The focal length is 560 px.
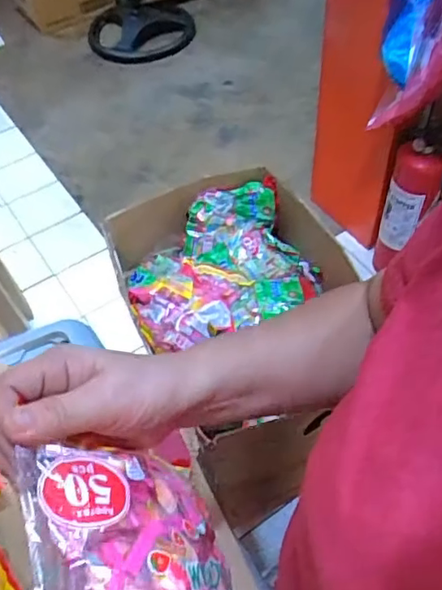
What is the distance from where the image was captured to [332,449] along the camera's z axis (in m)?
0.318

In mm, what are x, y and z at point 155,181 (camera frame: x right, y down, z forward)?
(-240, -417, 2141)

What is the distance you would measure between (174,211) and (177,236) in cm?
5.6

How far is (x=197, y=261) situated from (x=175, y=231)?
0.079m

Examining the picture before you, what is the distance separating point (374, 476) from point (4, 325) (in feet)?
3.900

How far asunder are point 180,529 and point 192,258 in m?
0.709

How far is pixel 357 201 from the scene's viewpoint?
6.399 ft

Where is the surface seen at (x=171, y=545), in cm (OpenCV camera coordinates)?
(-2.7, 13.3, 29.2)

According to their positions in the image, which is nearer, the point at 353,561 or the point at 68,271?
the point at 353,561

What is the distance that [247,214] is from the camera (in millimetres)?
1000

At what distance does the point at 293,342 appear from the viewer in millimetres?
393

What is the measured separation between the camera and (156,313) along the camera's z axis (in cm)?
87.4

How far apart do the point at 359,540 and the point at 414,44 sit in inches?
44.60

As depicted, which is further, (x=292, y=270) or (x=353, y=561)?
(x=292, y=270)

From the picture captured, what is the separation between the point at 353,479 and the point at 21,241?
177.6 cm

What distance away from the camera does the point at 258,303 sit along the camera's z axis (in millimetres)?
917

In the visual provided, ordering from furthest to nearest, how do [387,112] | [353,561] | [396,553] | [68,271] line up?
[68,271] → [387,112] → [353,561] → [396,553]

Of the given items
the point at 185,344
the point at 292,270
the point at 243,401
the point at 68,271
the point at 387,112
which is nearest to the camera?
the point at 243,401

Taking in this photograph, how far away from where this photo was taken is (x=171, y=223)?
1.018 meters

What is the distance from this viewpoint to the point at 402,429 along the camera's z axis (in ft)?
0.874

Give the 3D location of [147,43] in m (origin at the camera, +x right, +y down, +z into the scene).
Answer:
(-0.302, -1.039, 2.446)

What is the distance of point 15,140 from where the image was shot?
2.224m

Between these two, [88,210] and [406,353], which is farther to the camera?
[88,210]
